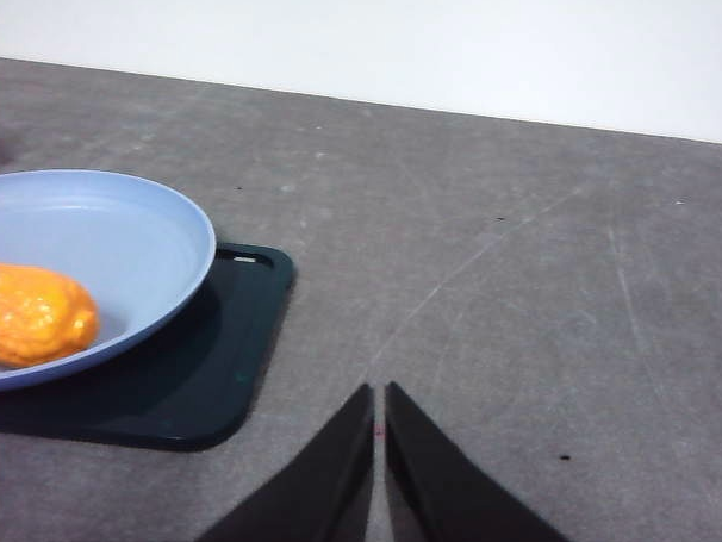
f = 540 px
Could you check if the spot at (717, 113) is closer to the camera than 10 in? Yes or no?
No
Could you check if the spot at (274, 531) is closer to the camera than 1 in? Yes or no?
No
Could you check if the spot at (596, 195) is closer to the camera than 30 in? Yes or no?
Yes
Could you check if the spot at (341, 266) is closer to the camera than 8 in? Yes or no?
No
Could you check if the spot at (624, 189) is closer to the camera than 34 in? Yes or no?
Yes
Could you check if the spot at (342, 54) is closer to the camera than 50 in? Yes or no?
Yes
